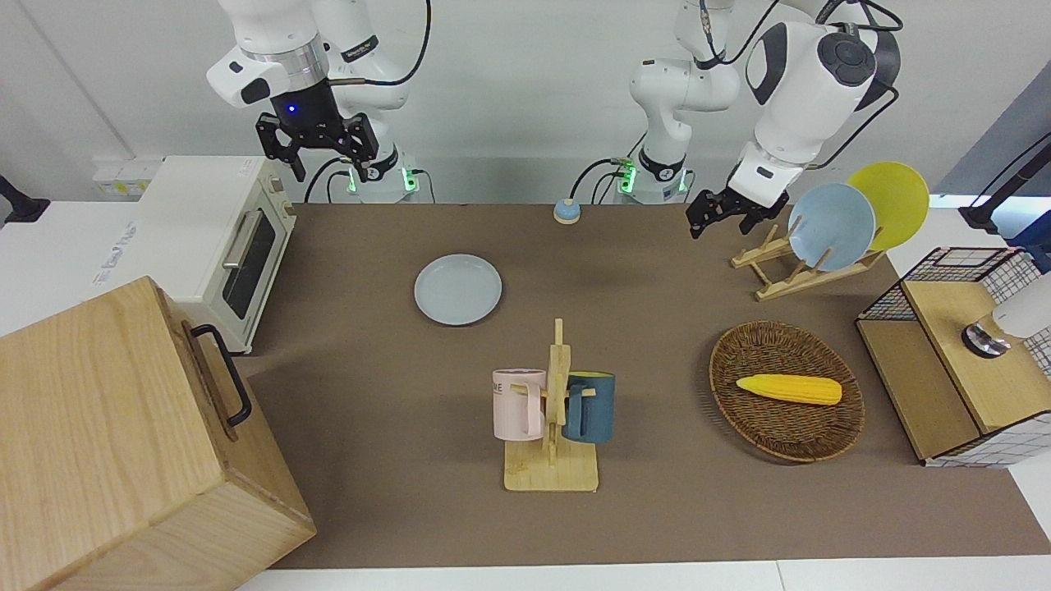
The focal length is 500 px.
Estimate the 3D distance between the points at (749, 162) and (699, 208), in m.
0.123
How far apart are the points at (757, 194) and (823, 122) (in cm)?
10.9
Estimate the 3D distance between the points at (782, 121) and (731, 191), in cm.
14.2
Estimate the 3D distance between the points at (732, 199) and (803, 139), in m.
0.151
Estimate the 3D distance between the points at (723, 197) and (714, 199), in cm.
1.8
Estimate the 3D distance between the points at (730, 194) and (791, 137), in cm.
13.6
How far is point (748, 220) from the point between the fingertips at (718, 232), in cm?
5.2
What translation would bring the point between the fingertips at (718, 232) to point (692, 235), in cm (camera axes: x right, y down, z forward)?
-5.1, 0.7, -2.0
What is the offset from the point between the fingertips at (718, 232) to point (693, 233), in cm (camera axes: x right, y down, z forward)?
-5.1, 0.5, -2.6
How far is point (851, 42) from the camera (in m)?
0.569
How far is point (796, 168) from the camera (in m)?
0.666
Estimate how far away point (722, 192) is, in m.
0.773
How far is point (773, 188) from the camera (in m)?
0.660
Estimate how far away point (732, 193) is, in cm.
75.1
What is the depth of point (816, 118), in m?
0.598
